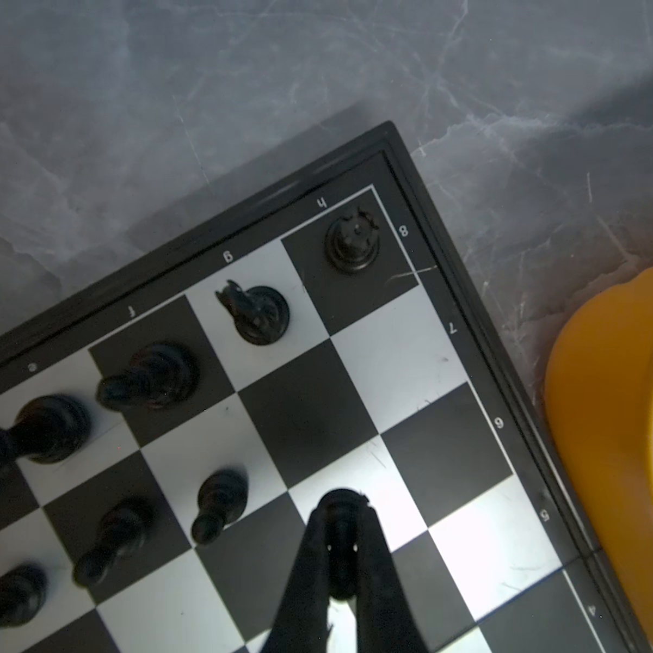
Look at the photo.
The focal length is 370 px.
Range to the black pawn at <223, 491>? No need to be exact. 11 centimeters
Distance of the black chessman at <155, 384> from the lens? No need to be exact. 10 centimeters
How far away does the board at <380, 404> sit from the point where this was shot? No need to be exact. 13 centimeters
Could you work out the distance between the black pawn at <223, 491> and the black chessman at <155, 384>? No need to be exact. 4 centimeters
